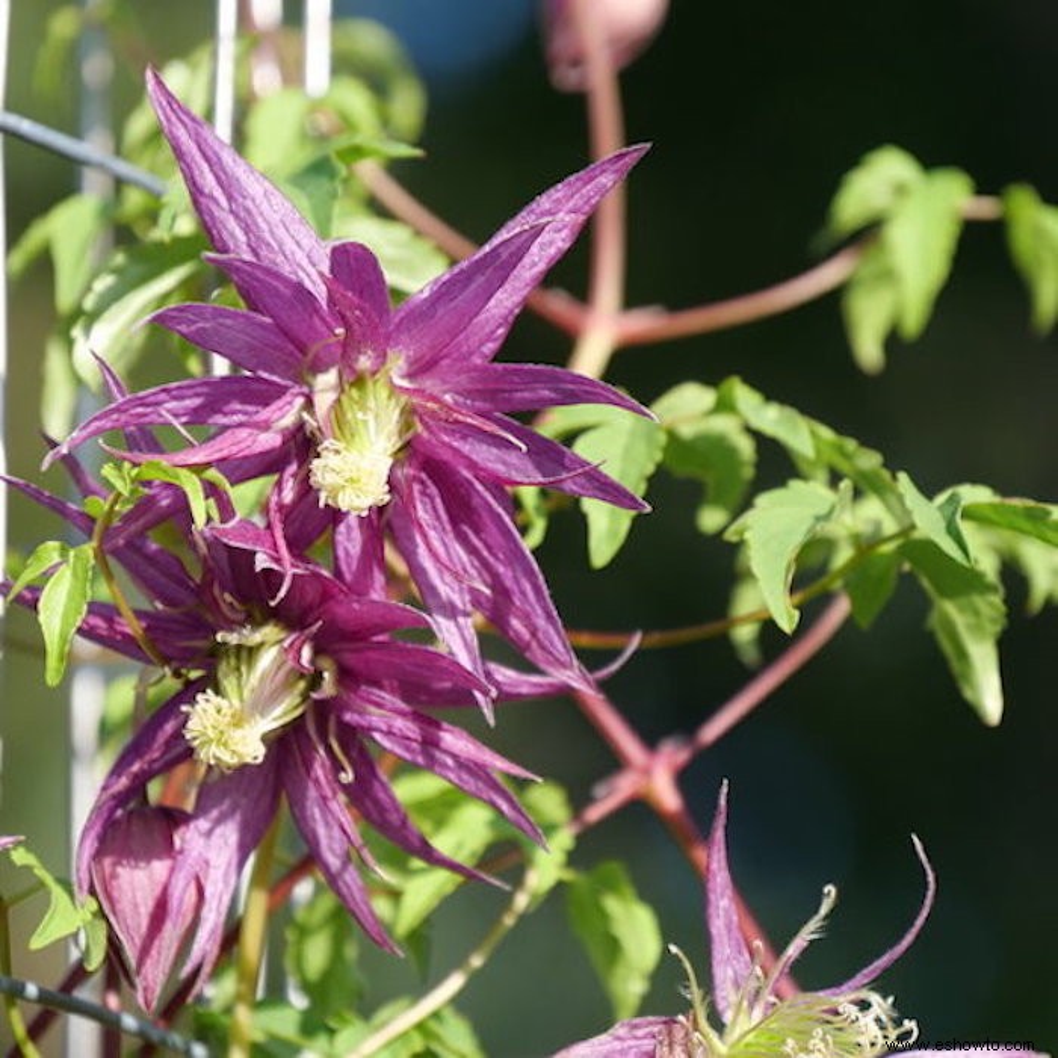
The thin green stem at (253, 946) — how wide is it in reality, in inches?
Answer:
0.1 inches.
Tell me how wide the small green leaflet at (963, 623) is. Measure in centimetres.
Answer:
1.0 centimetres.
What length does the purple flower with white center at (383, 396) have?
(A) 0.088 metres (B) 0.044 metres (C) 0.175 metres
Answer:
(A) 0.088 metres
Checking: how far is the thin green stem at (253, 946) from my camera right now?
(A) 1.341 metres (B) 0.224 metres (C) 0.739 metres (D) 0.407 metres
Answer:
(D) 0.407 metres
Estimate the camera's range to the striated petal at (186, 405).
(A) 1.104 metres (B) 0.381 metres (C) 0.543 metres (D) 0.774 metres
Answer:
(B) 0.381 metres
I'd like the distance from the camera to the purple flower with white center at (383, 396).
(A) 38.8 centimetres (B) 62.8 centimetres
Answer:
(A) 38.8 centimetres
